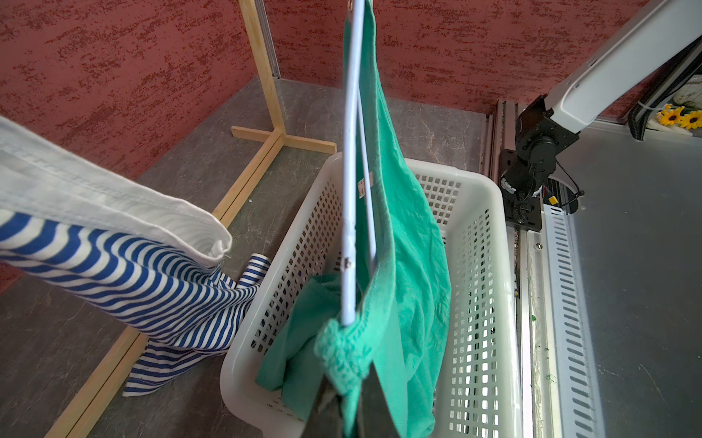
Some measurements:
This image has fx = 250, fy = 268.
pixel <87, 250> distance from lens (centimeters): 11.3
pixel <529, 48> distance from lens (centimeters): 57.6
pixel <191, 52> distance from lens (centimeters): 59.6
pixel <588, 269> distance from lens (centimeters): 38.8
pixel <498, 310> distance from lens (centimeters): 26.2
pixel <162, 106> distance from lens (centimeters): 56.9
